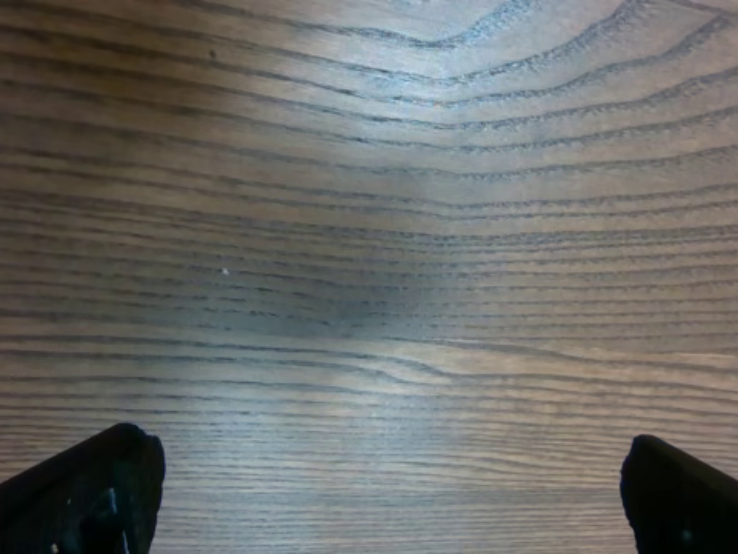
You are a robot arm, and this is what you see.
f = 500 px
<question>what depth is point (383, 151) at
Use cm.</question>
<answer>It's roughly 15.2cm from the lens.</answer>
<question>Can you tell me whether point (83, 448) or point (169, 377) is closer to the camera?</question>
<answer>Looks like point (83, 448).</answer>
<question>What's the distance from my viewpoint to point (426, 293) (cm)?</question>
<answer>Its depth is about 17.3cm.</answer>
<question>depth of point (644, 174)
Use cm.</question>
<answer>Around 16.7cm.</answer>
